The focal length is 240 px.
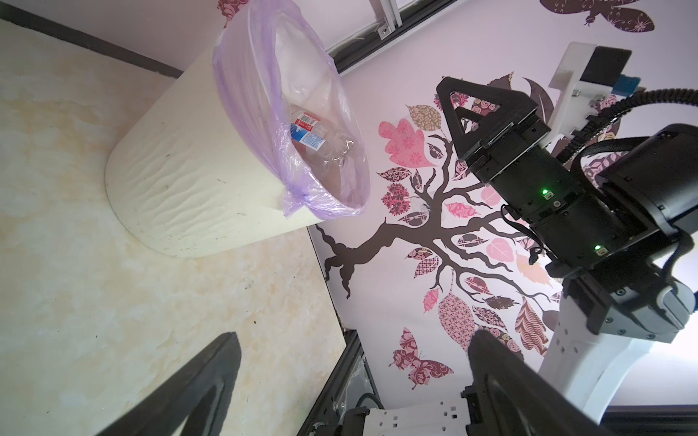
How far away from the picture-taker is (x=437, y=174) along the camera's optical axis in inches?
25.78

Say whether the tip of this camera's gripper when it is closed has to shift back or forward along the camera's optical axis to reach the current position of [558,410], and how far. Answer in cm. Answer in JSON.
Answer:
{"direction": "back", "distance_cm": 3.3}

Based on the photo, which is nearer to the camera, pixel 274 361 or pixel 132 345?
pixel 132 345

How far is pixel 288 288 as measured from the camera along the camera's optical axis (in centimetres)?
58.3

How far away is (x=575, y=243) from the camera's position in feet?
0.713

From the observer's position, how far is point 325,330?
26.08 inches

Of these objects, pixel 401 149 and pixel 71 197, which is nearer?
pixel 71 197

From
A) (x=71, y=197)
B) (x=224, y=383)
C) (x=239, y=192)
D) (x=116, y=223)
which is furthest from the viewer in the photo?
(x=116, y=223)

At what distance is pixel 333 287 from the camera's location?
31.91 inches

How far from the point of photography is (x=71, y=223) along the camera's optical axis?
0.286m

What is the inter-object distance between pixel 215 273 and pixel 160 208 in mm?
189

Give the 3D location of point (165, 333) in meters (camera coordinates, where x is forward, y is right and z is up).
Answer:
(0.337, -0.260, -0.164)

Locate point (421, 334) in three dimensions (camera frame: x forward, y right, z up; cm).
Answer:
(72.4, 20.3, -35.4)

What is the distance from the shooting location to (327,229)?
2.593ft

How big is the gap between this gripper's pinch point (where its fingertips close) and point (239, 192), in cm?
18.7

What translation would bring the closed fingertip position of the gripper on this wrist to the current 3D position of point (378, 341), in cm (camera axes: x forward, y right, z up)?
(68.2, 8.1, -34.9)

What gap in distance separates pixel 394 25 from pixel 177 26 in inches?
18.48

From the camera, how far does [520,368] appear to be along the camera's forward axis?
0.245 feet

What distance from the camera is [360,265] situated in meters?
0.765

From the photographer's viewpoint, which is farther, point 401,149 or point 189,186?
point 401,149

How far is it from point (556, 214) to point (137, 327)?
491 millimetres

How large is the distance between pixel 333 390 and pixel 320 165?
525 millimetres

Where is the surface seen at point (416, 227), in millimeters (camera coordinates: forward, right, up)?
(690, 180, -54)

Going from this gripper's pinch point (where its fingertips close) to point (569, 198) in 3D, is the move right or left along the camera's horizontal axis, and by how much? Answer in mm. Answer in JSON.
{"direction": "right", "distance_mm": 196}

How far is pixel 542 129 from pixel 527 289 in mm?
556

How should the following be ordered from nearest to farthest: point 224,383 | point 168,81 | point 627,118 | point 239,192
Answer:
point 224,383 < point 239,192 < point 168,81 < point 627,118

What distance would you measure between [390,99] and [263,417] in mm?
722
